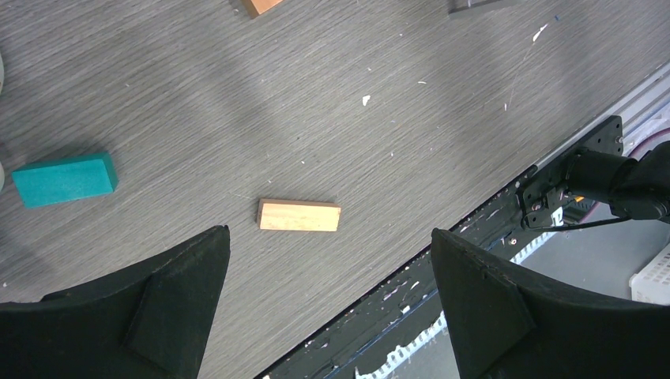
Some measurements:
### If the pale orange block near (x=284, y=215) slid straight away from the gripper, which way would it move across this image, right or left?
left

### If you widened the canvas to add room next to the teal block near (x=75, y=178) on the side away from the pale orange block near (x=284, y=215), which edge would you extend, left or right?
left

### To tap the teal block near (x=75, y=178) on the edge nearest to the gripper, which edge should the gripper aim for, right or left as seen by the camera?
right

